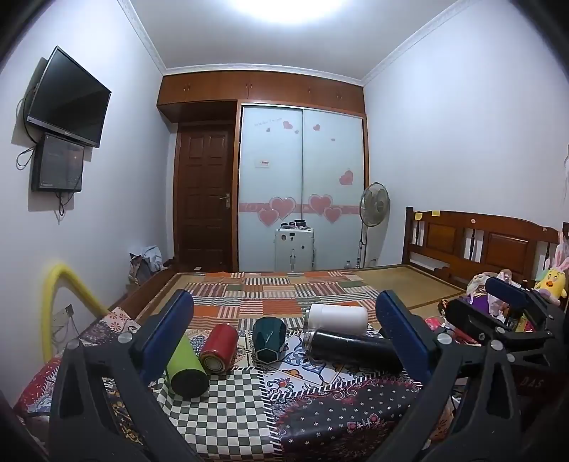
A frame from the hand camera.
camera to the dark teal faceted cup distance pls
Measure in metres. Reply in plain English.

Measured from the camera, the dark teal faceted cup is 0.38 meters away.

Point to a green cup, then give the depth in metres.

(187,370), 0.26 meters

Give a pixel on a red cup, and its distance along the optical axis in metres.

(218,349), 0.34 meters

